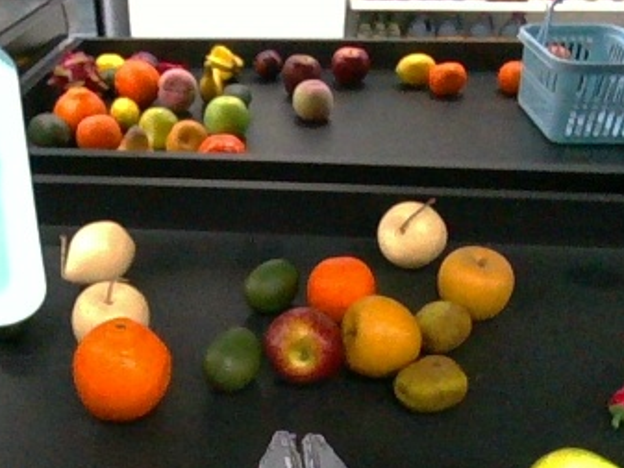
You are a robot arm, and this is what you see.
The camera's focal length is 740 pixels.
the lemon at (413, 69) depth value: 1.86 m.
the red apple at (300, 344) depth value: 0.75 m.
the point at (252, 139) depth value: 1.51 m.
